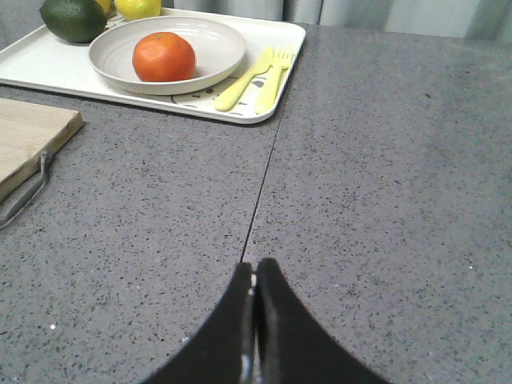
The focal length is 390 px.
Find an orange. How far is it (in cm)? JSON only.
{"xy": [164, 56], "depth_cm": 44.1}
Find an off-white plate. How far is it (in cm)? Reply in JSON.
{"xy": [218, 44], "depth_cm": 58.2}
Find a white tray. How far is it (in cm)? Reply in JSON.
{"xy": [40, 62], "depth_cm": 53.2}
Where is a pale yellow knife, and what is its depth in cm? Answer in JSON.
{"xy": [225, 102], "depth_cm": 45.7}
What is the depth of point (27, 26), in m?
0.618
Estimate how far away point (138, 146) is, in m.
0.408
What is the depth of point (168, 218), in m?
0.337
